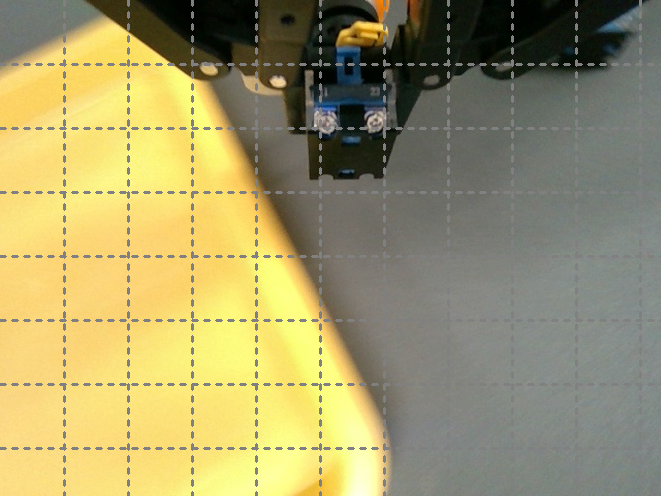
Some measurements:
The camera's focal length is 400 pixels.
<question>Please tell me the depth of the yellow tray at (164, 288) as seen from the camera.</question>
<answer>22.4cm.</answer>
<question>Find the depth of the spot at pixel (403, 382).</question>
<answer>19.4cm.</answer>
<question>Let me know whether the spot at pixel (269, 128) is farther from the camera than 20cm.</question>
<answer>Yes.</answer>
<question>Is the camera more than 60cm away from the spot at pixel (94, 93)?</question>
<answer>No.</answer>
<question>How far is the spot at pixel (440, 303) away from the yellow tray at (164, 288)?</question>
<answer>15.1cm.</answer>
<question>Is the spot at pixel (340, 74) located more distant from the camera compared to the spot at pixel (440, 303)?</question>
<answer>No.</answer>
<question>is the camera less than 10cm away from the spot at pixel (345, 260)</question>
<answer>No.</answer>
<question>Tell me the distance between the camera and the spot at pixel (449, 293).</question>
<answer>20.5cm.</answer>
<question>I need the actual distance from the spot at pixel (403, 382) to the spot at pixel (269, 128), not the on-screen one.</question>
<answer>17.0cm.</answer>
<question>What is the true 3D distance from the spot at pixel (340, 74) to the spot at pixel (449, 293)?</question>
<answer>12.8cm.</answer>
